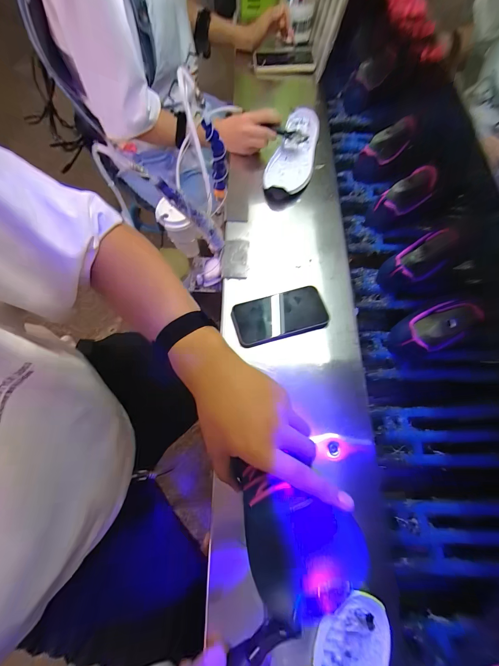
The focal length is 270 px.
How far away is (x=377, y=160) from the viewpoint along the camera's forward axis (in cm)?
61.2

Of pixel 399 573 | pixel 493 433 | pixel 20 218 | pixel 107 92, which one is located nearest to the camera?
pixel 20 218

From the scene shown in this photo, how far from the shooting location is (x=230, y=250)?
51.9 centimetres

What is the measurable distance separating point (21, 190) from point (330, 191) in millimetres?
585

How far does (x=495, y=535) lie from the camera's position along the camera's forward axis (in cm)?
40.5

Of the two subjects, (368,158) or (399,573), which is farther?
(368,158)

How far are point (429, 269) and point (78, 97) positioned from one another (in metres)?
0.860

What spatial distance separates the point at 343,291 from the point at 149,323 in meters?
0.344

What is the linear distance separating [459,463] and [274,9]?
1.132 meters

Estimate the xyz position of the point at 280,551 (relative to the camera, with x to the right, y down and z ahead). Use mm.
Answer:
(20, 143, 175)

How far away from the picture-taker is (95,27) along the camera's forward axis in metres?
0.461

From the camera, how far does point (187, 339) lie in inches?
10.74

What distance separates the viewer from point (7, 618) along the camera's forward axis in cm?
22.1

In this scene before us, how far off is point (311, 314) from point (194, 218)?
0.257m

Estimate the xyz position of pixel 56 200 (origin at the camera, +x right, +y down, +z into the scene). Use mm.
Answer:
(-172, -118, 239)

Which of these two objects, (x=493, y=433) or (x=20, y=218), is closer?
(x=20, y=218)

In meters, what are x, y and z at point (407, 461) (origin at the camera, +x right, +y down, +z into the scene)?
(0.261, 0.214, 0.444)

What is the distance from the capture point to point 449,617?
1.238 feet

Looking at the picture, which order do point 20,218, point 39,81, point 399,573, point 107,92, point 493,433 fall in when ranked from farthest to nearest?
point 39,81 → point 107,92 → point 493,433 → point 399,573 → point 20,218

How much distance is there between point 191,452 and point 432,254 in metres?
1.002

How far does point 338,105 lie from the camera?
780mm

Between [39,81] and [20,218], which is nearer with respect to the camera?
[20,218]

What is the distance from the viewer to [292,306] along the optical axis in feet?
1.549
